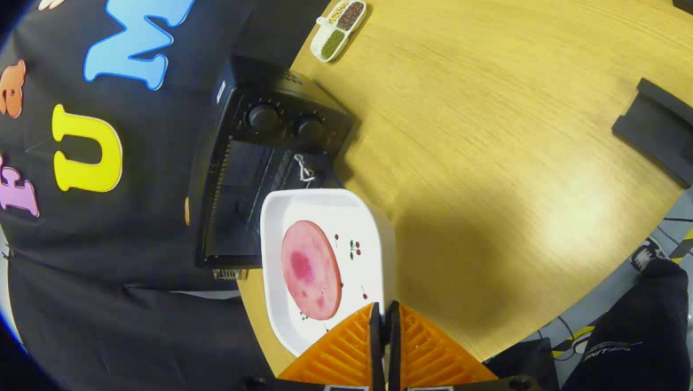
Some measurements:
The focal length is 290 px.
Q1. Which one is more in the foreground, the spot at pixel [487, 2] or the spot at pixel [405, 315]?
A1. spot at pixel [405, 315]

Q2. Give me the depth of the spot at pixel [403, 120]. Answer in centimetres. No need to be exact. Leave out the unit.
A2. 36

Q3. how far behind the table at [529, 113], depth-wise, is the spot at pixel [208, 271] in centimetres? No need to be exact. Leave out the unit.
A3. 83

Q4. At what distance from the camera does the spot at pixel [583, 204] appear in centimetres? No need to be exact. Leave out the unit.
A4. 17

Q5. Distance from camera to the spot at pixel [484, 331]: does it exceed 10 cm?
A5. Yes

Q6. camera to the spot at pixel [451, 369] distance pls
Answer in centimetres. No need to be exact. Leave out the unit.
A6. 8

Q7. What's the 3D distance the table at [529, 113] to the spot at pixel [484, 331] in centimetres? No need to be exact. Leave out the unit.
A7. 25

